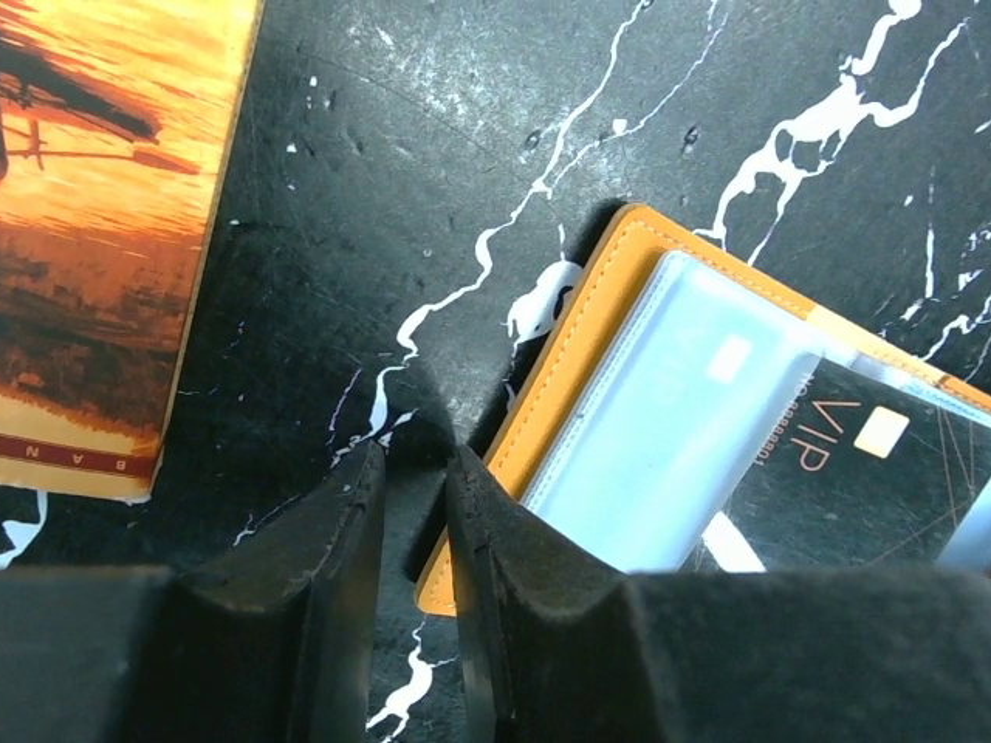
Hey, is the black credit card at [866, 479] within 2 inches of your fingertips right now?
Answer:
no
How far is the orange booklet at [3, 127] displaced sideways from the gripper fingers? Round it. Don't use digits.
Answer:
left by two inches
